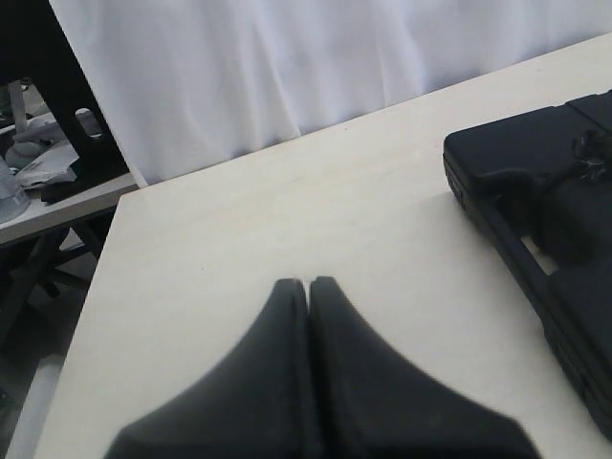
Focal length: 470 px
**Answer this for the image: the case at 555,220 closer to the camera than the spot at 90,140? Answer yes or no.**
Yes

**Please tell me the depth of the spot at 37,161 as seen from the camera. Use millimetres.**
813 mm

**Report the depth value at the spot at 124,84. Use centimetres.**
59.7 cm

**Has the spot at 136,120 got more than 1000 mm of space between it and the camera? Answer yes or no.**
No

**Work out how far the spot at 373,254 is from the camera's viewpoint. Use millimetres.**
421 mm

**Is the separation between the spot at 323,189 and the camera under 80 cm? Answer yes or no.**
Yes

